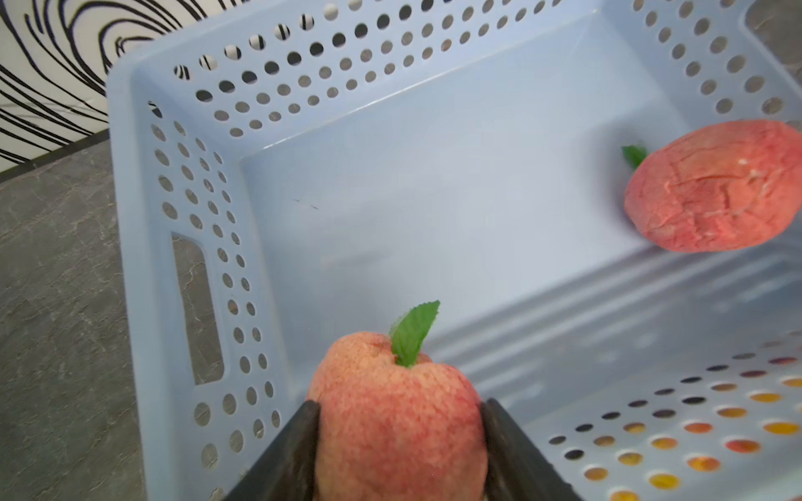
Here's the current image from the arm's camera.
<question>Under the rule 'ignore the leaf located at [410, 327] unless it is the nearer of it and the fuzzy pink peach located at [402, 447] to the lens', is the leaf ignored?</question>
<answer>Yes.</answer>
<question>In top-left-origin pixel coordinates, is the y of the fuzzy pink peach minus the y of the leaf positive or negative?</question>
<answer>Positive.</answer>
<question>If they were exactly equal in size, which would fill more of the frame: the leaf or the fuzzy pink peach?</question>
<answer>The fuzzy pink peach.</answer>
